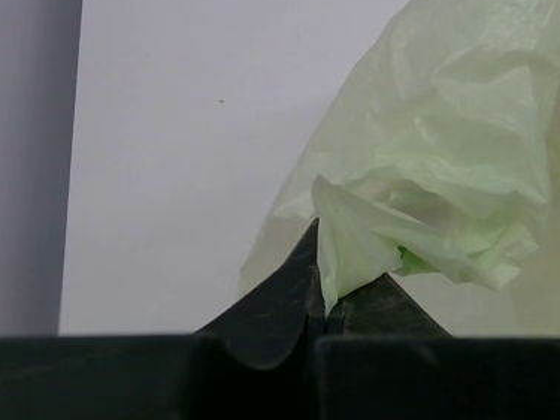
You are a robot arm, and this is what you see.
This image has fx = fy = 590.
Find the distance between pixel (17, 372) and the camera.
Estimated at 35 millimetres.

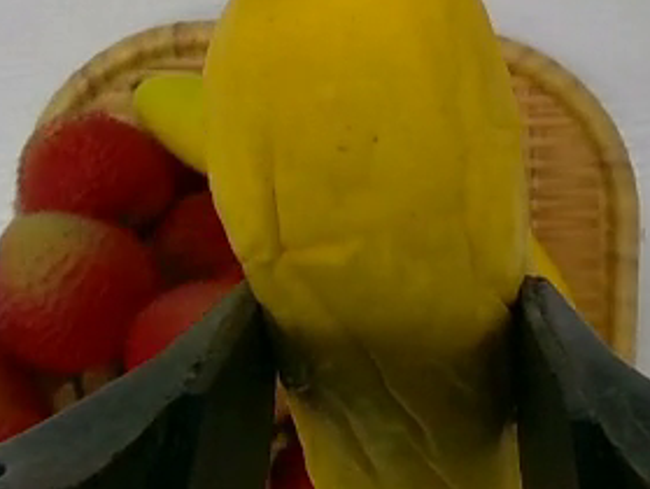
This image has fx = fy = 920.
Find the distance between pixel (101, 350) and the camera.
Estimated at 206 millimetres.

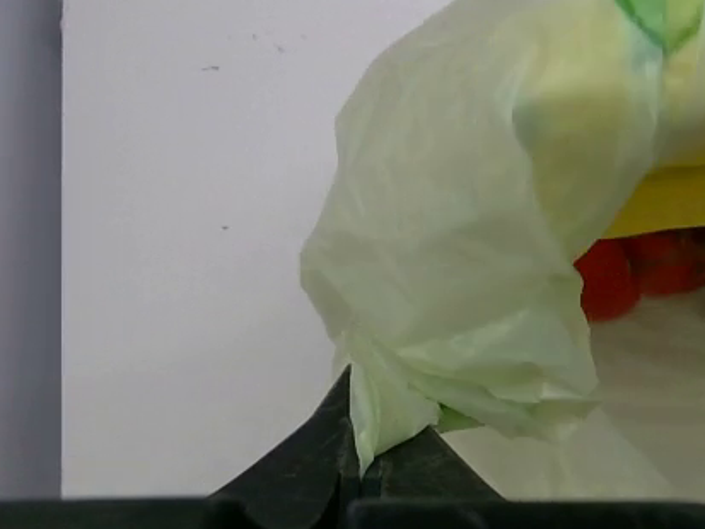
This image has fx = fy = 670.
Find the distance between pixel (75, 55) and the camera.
Estimated at 570 millimetres.

